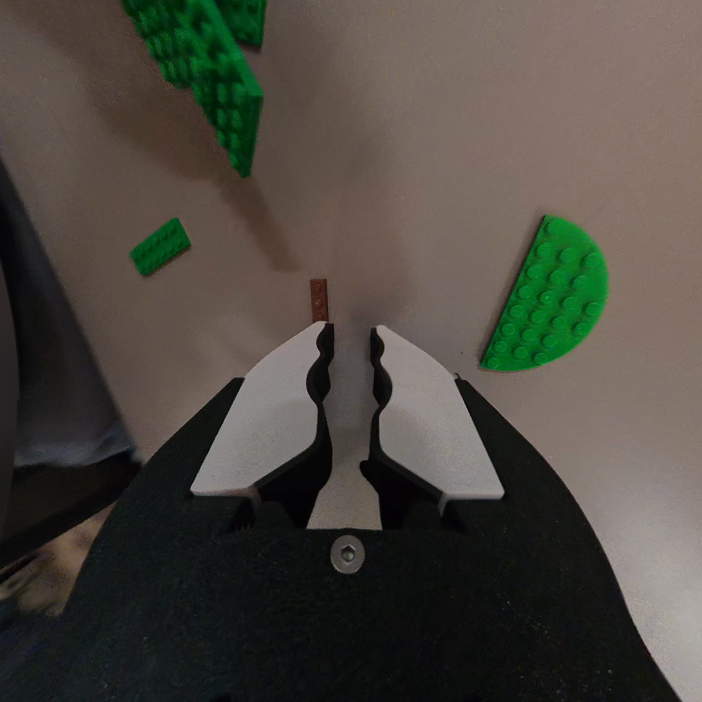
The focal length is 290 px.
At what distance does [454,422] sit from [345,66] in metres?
0.141

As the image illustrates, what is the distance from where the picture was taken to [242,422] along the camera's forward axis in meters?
0.078

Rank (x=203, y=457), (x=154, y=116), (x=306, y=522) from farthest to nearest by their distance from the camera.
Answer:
1. (x=306, y=522)
2. (x=154, y=116)
3. (x=203, y=457)

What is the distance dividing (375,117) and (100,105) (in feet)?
0.529

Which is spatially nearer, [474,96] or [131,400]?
[474,96]

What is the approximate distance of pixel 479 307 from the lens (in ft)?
0.426

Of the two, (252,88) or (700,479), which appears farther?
(700,479)

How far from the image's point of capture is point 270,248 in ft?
0.514

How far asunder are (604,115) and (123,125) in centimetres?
22.5

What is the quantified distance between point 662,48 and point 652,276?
68 mm

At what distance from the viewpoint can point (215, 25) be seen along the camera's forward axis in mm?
74

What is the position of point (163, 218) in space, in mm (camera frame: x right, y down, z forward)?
(-111, -78, 175)

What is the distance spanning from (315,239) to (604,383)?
0.143m

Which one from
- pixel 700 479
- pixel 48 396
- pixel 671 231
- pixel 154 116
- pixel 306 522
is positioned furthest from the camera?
pixel 48 396

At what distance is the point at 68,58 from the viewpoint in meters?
0.161

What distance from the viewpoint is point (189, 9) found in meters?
0.076

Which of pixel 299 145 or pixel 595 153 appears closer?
pixel 595 153

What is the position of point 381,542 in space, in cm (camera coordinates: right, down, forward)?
(0.5, 3.3, 5.1)

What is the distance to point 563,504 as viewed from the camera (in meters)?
0.061

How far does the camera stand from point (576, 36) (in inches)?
3.66

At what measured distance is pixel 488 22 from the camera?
0.099 meters

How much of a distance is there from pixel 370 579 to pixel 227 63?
0.120m

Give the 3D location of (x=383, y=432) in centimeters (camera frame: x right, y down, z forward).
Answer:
(0.8, 2.1, 7.6)
